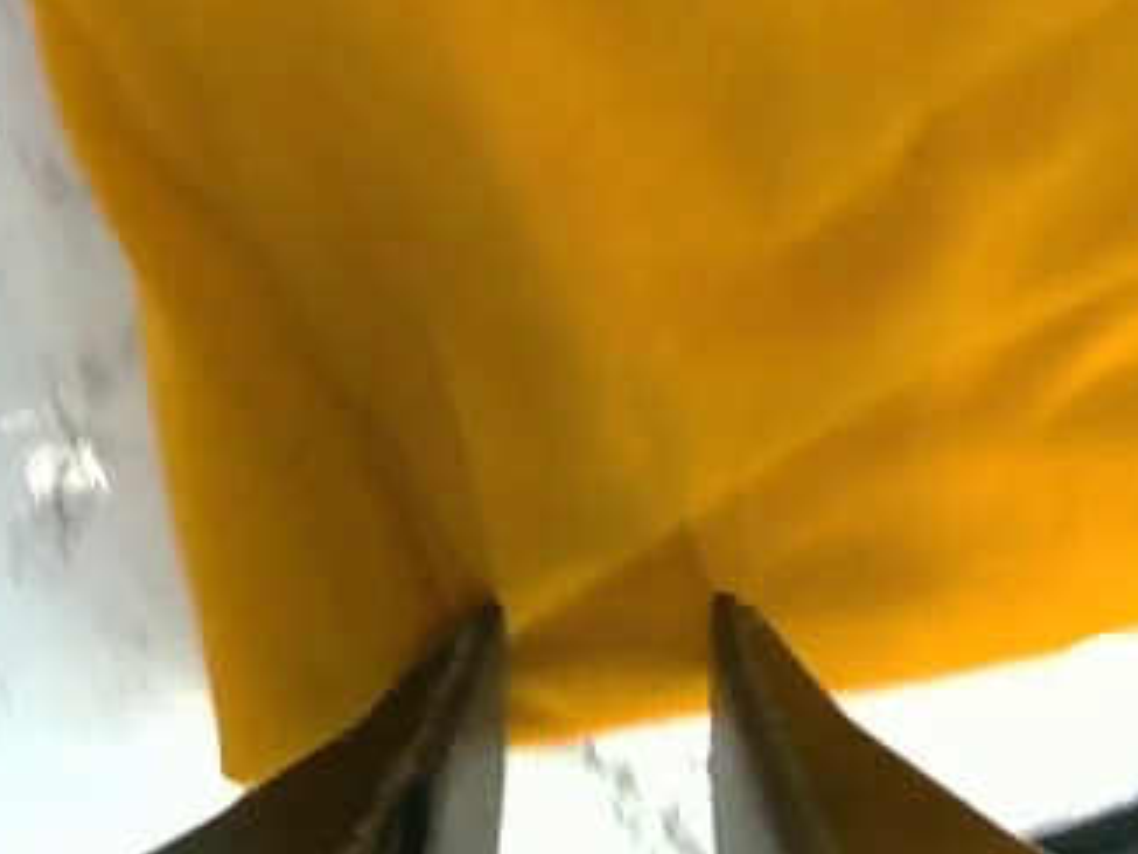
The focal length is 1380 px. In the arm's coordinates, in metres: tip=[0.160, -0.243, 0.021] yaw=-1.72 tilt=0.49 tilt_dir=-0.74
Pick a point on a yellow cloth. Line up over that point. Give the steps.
Yellow cloth: pixel (894, 134)
Going straight down, the gripper lands at: (585, 613)
Gap right in the image: about 0.030 m
Gap up in the image: about 0.053 m
Image right, in the arm's axes = (cos(yaw), sin(yaw)) = (cos(-1.72), sin(-1.72)) = (-0.149, -0.989)
Image up, in the arm's axes = (-sin(yaw), cos(yaw)) = (0.989, -0.149)
Move = gap right * image right + gap up * image up = 0.030 * (-0.149, -0.989) + 0.053 * (0.989, -0.149) = (0.048, -0.038) m
New position = tip + move = (0.160, -0.243) + (0.048, -0.038) = (0.208, -0.281) m
Length of the move = sqrt(0.048^2 + (-0.038)^2) = 0.061 m
Lined up already (within 0.02 m)? 0.061 >= 0.02, so no
